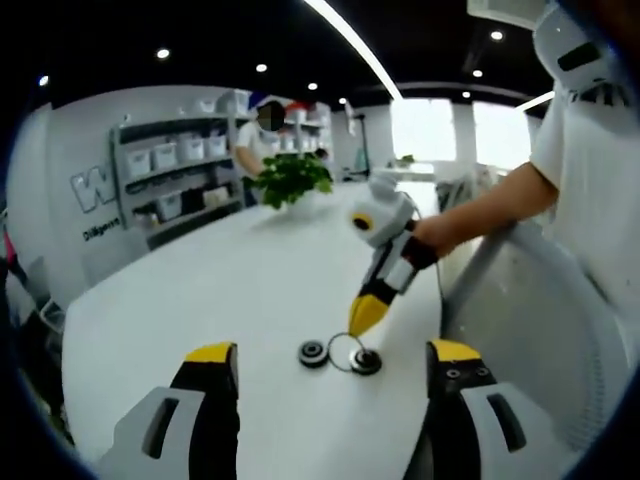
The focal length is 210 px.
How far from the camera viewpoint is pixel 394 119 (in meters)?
4.264

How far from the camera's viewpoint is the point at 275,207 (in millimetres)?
922

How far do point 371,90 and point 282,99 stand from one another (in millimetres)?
2138

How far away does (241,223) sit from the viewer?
3.363 feet

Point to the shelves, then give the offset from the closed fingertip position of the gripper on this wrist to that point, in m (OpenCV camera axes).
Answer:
(167,172), offset (-1.592, -0.797, 1.475)

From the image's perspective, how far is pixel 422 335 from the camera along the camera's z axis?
0.291 metres

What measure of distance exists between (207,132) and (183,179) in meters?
0.712

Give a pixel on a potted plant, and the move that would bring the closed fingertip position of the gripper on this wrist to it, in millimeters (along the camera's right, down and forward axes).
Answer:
(291, 180), offset (-150, -334, 734)

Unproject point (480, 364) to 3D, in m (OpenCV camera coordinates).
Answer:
(0.068, 0.052, 0.065)

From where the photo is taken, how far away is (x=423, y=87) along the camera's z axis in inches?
136.64

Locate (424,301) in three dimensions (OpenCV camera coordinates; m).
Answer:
(0.185, 0.104, 0.364)

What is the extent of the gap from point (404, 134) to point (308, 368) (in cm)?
525.3

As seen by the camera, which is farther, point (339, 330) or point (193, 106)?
point (193, 106)

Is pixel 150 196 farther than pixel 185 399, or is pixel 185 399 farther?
pixel 150 196

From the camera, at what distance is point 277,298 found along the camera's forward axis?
0.428 m

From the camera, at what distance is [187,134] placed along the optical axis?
6.536 ft

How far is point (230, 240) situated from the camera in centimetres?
81.0

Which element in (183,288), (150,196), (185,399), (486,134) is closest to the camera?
(185,399)

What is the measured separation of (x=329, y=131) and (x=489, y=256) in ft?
16.094
